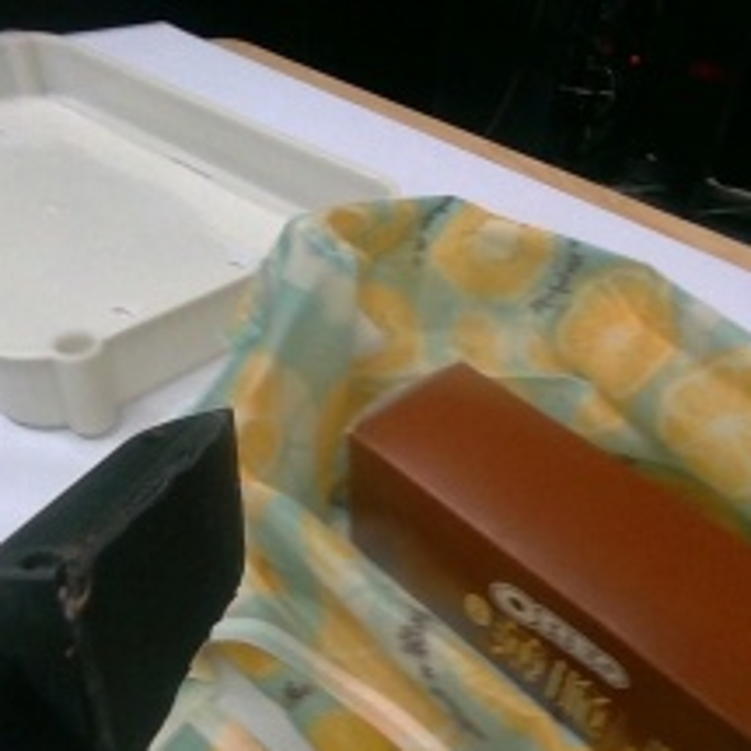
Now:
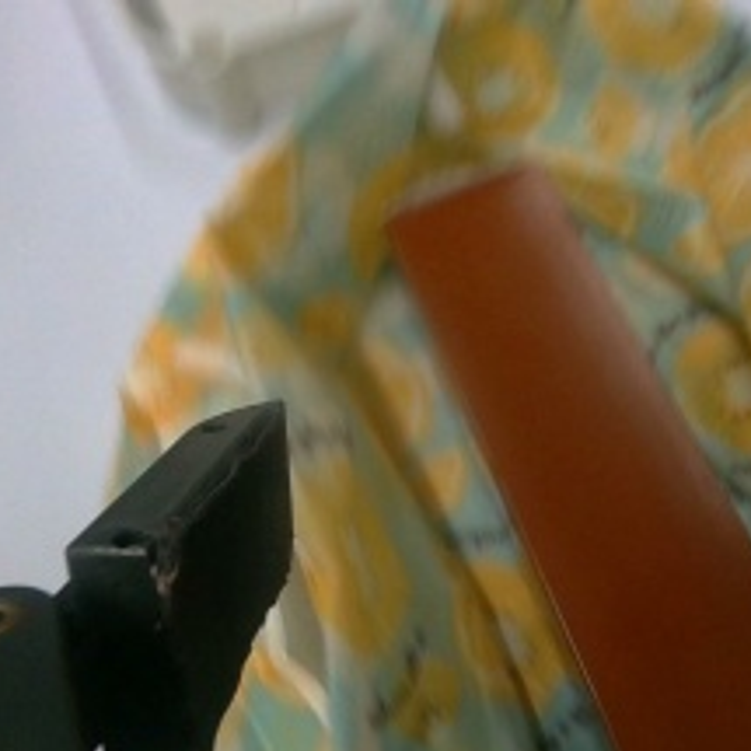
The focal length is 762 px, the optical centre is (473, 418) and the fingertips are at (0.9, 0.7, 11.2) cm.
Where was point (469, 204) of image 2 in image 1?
[430, 389]
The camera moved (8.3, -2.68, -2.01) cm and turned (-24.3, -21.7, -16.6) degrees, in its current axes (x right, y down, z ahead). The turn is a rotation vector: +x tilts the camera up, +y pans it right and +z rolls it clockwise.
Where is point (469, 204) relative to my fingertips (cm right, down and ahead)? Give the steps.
Match in image 1: (430, 389)
Lens distortion: small
Without the rotation = (430, 389) rotated by (24.3, 21.7, 16.6) degrees = (807, 60)
Shift in x = 807 - 469 = 338 px
Pixels from centre = 807 - 473 = 334 px
Depth = (focal length * move right - pixels from centre * move ahead) / shift = (762 * 8.3 - 334 * (-2.01)) / 338 = (6324.6 - (-671.34)) / 338 = 6995.94 / 338 = 20.7 cm
Right of the camera = (x - centre x) * depth / focal length = (469 - 473) * 20.7 / 762 = -0.1 cm
Down from the camera = (y - centre y) * depth / focal length = (204 - 418) * 20.7 / 762 = -5.8 cm
Offset = (right, down, depth) - fingertips = (-0.1, -5.8, 20.7) - (0.9, 0.7, 11.2) = (-1.0, -6.5, 9.5) cm
Between the fingers? no
